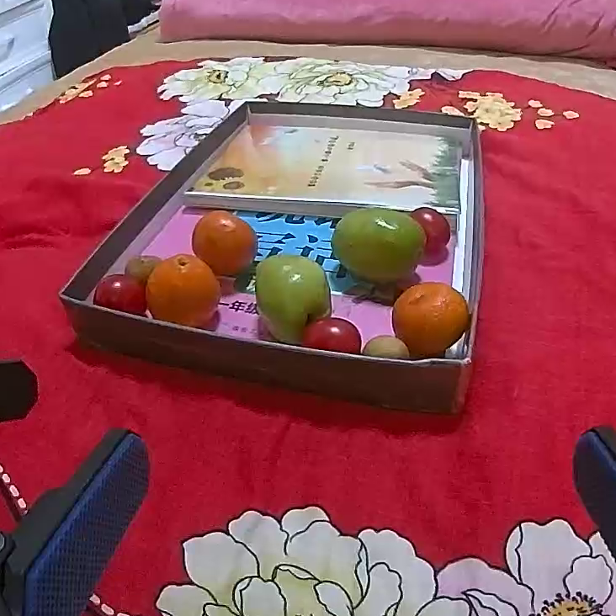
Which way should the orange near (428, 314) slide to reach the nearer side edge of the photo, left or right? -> Right.
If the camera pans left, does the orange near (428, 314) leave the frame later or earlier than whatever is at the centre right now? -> Earlier.
